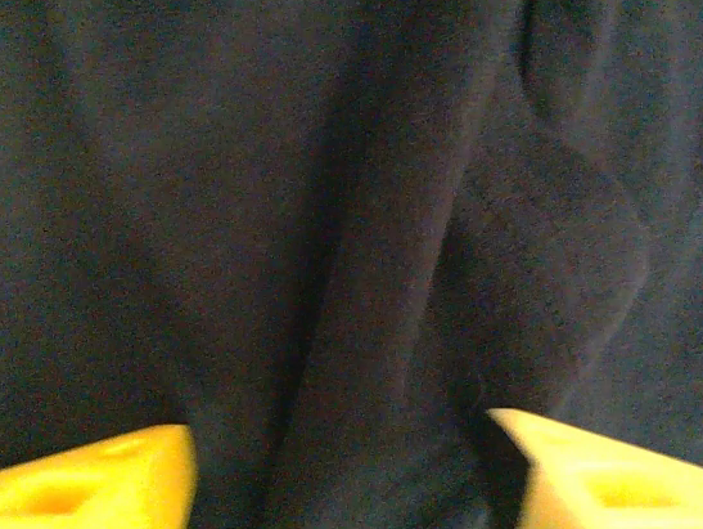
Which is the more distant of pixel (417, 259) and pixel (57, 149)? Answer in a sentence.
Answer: Pixel (417, 259) is deeper.
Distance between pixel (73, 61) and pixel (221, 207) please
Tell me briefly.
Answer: Looks like 3.4 cm.
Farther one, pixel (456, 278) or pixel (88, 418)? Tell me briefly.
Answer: pixel (456, 278)
